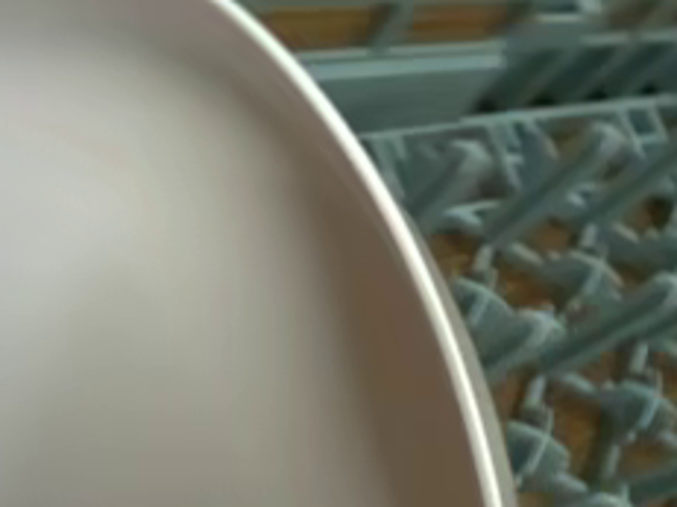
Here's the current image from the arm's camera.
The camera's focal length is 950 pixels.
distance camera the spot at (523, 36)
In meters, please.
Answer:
It's 0.33 meters away.
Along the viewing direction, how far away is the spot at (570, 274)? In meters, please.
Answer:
The spot at (570, 274) sits about 0.36 meters away.
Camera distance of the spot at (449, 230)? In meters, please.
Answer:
Its depth is about 0.36 meters.
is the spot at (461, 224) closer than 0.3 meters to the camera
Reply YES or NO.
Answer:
NO.
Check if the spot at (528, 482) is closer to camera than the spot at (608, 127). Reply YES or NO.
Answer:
YES.
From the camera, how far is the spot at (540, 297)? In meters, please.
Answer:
The spot at (540, 297) sits about 0.36 meters away.
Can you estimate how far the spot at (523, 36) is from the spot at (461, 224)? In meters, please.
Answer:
Close to 0.07 meters.
